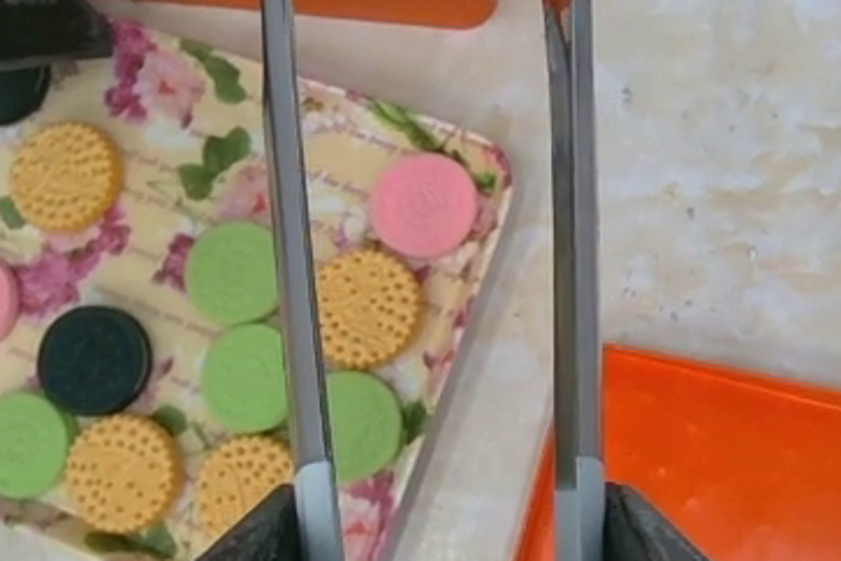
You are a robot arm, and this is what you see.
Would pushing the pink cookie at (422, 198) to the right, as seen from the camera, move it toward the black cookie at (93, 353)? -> no
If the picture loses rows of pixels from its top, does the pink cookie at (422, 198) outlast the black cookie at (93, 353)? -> no
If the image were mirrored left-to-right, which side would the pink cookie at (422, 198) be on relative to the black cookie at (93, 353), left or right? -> left
